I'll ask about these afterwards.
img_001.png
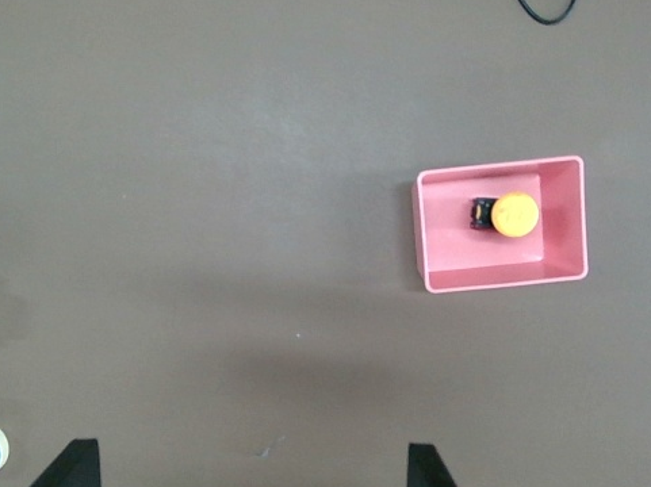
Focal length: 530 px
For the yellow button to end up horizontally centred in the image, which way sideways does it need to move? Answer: left
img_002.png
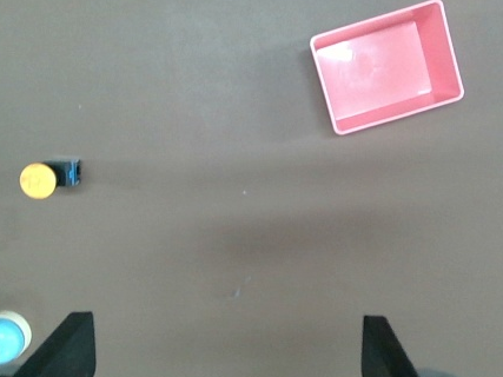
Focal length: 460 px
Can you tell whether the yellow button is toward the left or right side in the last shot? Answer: left
